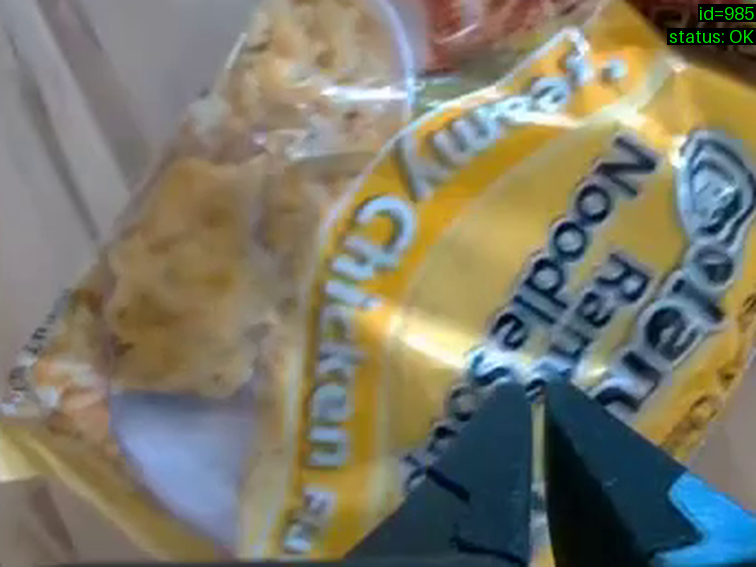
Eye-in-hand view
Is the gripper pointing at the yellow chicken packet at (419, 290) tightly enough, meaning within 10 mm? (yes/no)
no
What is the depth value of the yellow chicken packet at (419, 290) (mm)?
113 mm
